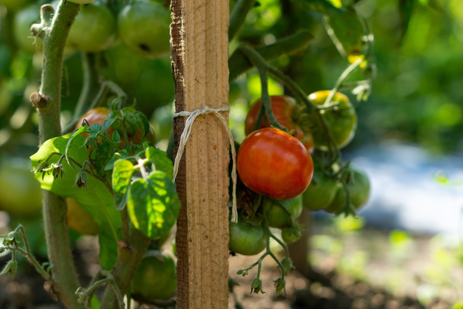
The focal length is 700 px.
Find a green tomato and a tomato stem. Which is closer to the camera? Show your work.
Green tomato: at (334, 120), depth ≈ 73.1 cm
Tomato stem: at (264, 86), depth ≈ 65.4 cm
Compare the depths: 65.4 < 73.1
Answer: tomato stem
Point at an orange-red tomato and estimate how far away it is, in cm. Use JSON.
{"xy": [274, 163], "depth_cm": 58.4}
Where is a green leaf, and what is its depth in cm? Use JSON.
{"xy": [84, 196], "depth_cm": 63.6}
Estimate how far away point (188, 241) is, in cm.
58.0
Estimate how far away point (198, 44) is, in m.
0.571
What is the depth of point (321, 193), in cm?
69.1
